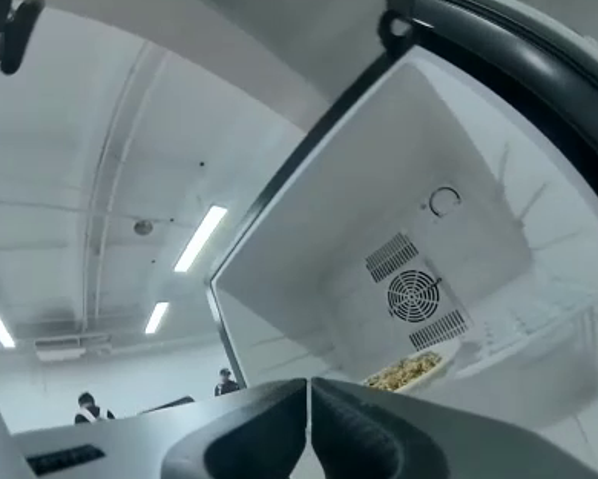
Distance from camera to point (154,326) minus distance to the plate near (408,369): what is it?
By about 414.7 cm.

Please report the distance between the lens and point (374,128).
21.0 cm or so.

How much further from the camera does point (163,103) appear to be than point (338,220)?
Just about 173.7 cm.

